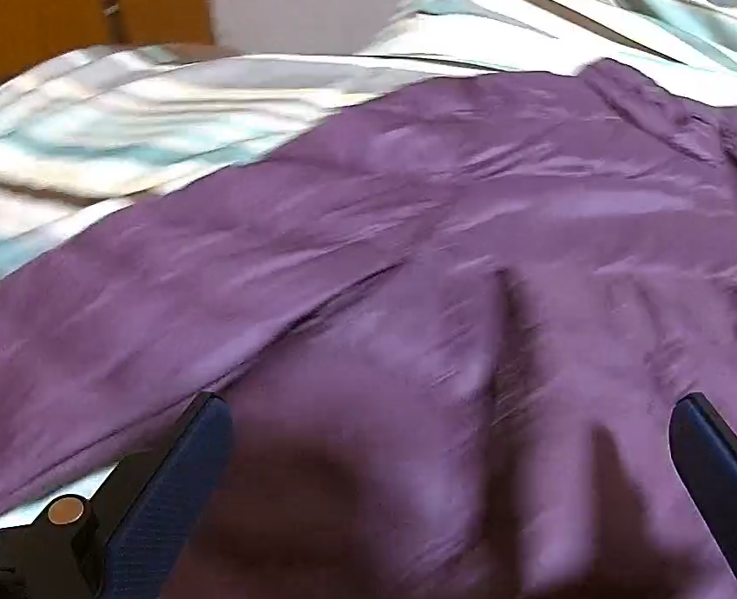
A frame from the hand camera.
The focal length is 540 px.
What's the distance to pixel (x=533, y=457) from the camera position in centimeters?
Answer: 15.3
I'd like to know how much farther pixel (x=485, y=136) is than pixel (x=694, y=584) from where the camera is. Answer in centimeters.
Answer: 13.9
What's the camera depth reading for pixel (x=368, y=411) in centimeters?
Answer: 16.7
